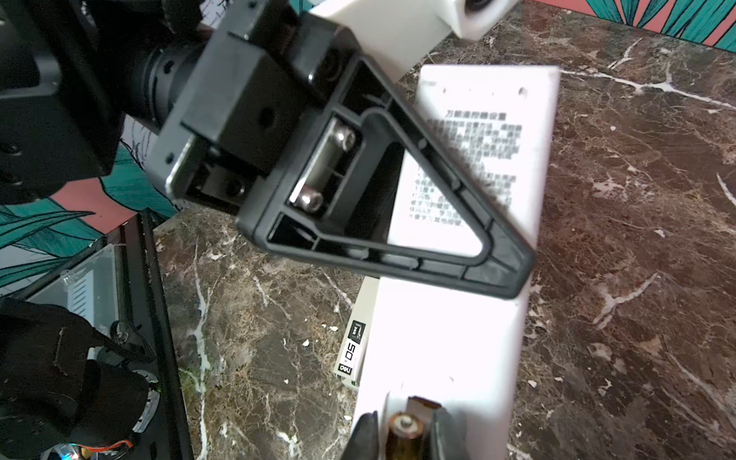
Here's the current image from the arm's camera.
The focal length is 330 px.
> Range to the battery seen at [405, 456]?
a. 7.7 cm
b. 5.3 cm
a
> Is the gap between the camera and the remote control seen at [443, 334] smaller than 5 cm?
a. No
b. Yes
a
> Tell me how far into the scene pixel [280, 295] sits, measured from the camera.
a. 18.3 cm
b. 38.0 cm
b
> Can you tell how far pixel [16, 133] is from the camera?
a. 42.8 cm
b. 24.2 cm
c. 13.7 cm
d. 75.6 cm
c
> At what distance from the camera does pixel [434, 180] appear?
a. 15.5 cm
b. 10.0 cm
b
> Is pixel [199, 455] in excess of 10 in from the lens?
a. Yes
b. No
a
